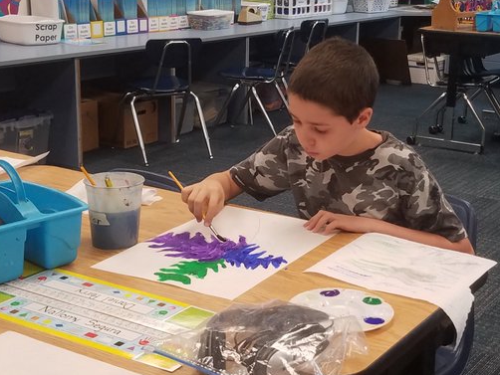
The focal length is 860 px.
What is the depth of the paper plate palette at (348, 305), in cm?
126.3
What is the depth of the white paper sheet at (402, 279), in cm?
142.9
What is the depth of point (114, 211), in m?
1.521
